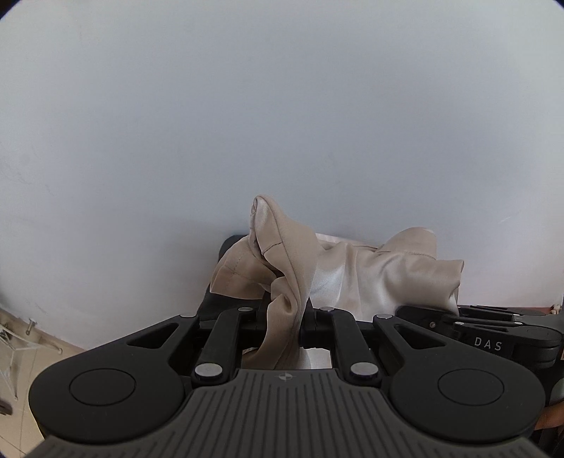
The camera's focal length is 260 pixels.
Operator: What's the depth to the spot at [174, 183]? Report lengths in mm.
Robot: Approximately 330 mm
Operator: Estimate the camera's range to the spot at [359, 208]. Report lengths in mm.
Robot: Approximately 355 mm
Operator: Guess how far the spot at [241, 132] is from the lens. Report lengths in mm.
Robot: Approximately 289 mm
